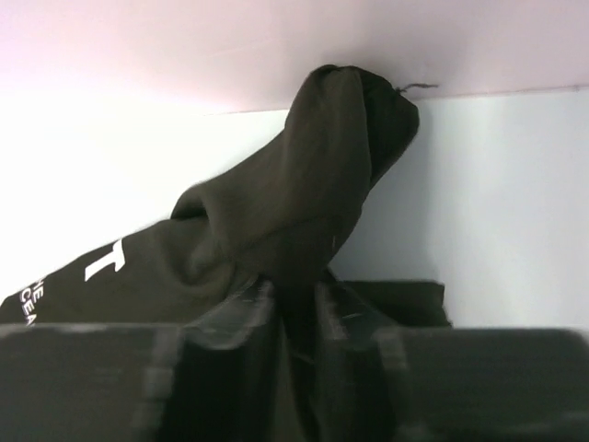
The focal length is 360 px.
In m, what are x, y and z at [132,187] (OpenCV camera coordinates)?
(-0.131, -0.029, 0.284)

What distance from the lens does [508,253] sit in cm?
17.9

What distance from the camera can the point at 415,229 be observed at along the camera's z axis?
19.8 centimetres

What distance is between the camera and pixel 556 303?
16.9 cm

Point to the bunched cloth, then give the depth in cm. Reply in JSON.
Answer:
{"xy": [285, 212], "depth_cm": 13.9}

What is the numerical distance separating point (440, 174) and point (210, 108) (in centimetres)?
15.8

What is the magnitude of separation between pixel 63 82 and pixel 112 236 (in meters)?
0.116

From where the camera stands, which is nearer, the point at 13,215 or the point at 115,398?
the point at 115,398

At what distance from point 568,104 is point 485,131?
0.126 ft

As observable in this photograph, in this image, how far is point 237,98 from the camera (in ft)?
0.752

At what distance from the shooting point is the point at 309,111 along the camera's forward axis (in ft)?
0.518

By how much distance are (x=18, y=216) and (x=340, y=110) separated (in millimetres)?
340

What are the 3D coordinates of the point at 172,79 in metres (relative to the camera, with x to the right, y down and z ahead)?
(-0.075, -0.085, 0.212)

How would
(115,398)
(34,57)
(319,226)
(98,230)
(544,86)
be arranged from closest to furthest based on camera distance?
(115,398) → (319,226) → (544,86) → (34,57) → (98,230)

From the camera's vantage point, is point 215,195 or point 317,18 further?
point 215,195

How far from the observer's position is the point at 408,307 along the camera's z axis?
7.11 inches

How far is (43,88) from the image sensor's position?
0.795 ft

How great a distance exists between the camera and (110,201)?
292mm
